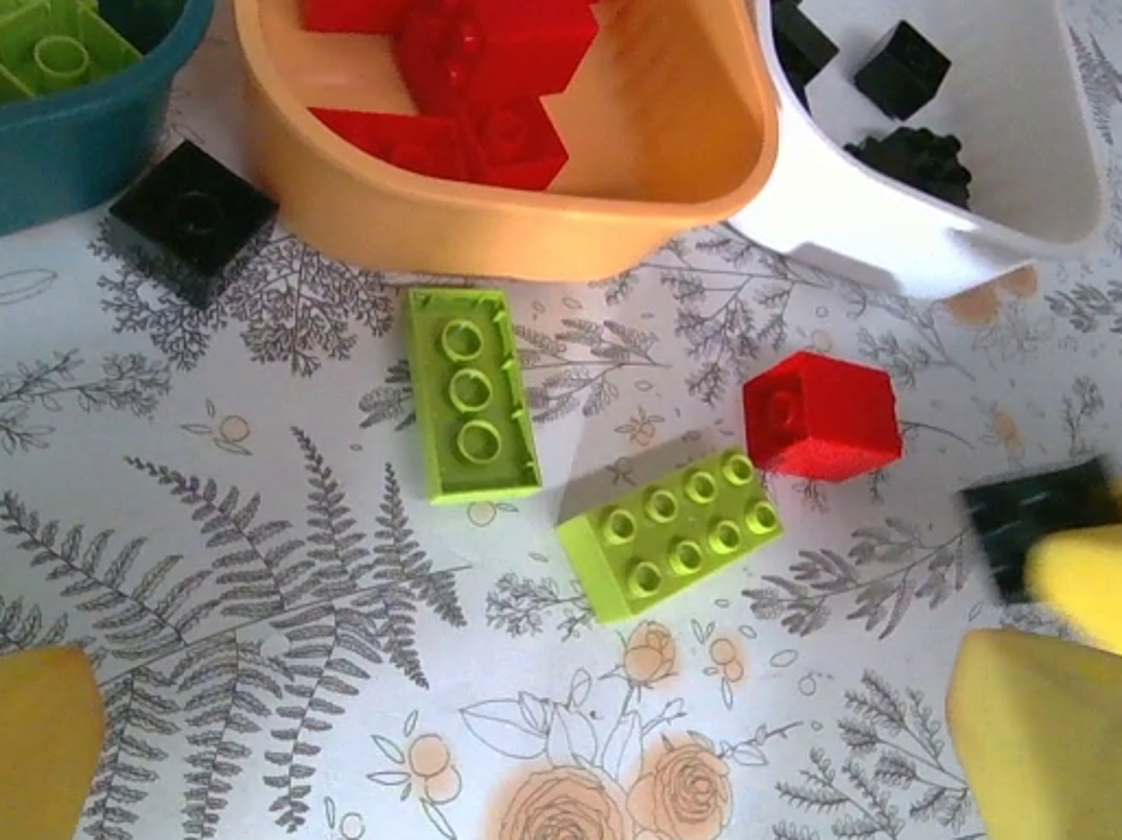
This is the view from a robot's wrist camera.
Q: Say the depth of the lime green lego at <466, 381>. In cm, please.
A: 25.4
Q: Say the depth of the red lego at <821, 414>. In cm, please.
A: 27.1
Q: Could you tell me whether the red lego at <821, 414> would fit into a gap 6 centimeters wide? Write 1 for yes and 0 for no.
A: 1
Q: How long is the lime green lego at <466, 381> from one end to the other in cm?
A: 6.5
